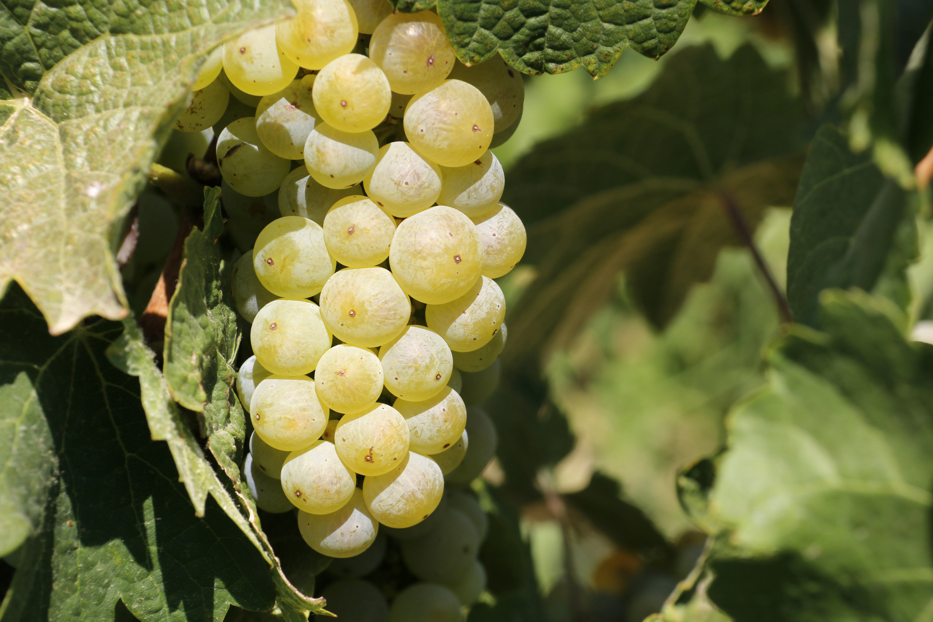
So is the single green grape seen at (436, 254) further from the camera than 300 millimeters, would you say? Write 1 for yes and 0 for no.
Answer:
0
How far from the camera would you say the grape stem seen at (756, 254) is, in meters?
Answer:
I'd say 0.219 meters.
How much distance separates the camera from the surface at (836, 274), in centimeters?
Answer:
Maybe 15.9 centimeters.
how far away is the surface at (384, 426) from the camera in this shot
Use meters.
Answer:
That's 0.134 meters.
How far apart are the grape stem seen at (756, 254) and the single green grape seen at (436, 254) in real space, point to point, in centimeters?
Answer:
Best guess: 11.4 centimeters.
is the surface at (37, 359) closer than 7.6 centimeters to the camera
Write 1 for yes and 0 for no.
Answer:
0
